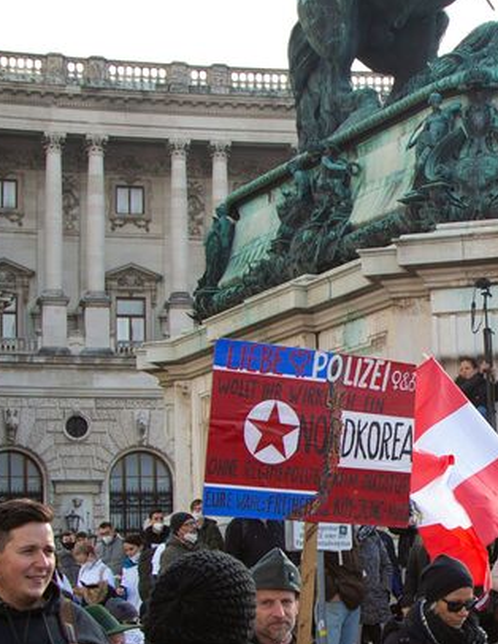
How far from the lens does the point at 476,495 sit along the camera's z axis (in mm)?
8015

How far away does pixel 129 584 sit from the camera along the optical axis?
1701cm

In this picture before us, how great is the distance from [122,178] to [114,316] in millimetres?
5928

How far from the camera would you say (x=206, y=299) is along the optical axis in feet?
46.7

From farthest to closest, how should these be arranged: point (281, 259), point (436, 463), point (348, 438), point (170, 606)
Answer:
1. point (281, 259)
2. point (436, 463)
3. point (348, 438)
4. point (170, 606)

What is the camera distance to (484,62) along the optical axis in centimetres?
1213

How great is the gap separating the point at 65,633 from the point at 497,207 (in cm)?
711

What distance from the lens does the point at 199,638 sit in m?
3.66

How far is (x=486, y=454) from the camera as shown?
802 cm

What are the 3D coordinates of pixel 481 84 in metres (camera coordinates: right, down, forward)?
(1.66, -1.69, 11.68)

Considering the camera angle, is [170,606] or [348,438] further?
[348,438]

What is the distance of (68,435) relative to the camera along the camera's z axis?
53.8m

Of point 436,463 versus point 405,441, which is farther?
point 436,463

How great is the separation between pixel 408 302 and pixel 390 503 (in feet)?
16.7

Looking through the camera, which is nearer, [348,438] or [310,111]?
[348,438]

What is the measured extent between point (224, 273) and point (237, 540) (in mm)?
4298

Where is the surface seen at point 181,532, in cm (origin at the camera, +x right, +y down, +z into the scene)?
(-57, 177, 1354)

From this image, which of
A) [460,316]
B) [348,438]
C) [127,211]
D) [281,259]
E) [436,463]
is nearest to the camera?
[348,438]

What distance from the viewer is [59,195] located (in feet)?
199

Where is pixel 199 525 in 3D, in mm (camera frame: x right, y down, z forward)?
(-422, 1723, 13614)

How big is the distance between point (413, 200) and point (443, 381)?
335 cm

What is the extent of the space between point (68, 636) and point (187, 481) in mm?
9860

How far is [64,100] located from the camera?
60413 millimetres
